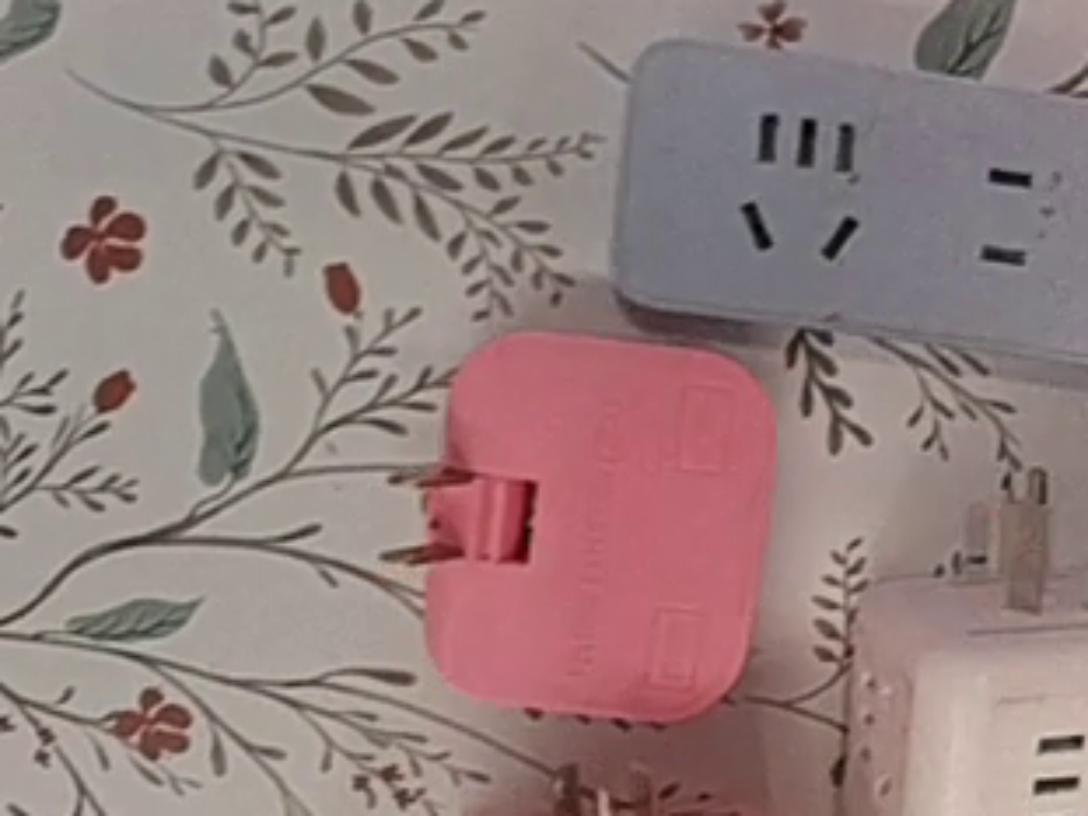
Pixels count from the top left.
Compared with the loose pink plug, the white cube located at (1047,775) sits to the right in the photo.
Centring the blue-grey strip horizontally in the photo means moving it to the left.
For the blue-grey strip versus the white cube located at (1047,775) in the camera frame, the vertical direction is up.
Sliding the white cube located at (1047,775) over to the loose pink plug would move it in the image in this vertical direction: up.
